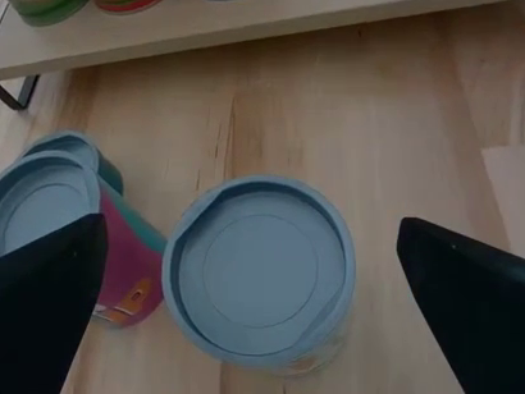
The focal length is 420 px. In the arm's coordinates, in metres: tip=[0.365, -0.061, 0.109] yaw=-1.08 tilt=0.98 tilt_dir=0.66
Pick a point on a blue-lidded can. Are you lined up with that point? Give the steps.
Blue-lidded can: at (258, 269)
Going straight down, the gripper lands at: (282, 283)
Gap right in the picture ≈ -0.007 m
Gap up in the picture ≈ 0.005 m
Picture right, in the arm's axes = (cos(yaw), sin(yaw)) = (cos(-1.08), sin(-1.08)) = (0.471, -0.882)
Picture up, in the arm's axes = (-sin(yaw), cos(yaw)) = (0.882, 0.471)
Move = gap right × picture right + gap up × picture up = -0.007 × (0.471, -0.882) + 0.005 × (0.882, 0.471) = (0.001, 0.009) m
New position = tip + move = (0.365, -0.061) + (0.001, 0.009) = (0.366, -0.052) m
Distance to move = √(0.001² + 0.009²) = 0.009 m
Lined up (within 0.02 m)? 0.009 < 0.02, so yes
